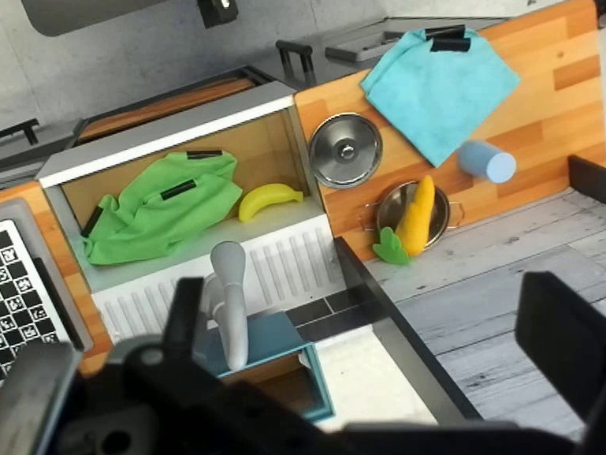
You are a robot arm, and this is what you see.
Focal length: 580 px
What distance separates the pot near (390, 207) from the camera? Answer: About 75cm.
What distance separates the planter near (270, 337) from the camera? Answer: About 69cm.
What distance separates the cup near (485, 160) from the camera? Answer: About 70cm.
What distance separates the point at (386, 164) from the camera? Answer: About 75cm.
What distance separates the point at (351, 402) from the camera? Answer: About 74cm.
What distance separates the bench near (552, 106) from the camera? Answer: About 76cm.
